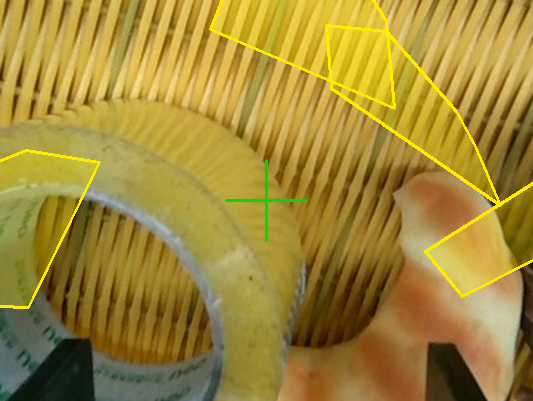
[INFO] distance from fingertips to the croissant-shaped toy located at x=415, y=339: 2 inches.
